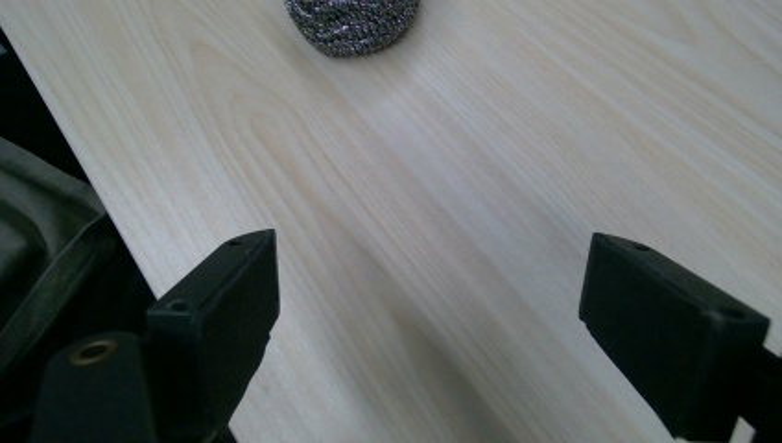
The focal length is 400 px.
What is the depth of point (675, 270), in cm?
7.3
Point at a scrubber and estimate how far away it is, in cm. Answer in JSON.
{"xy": [353, 21], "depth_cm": 15.6}
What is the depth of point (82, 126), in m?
0.171
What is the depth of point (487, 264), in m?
0.144
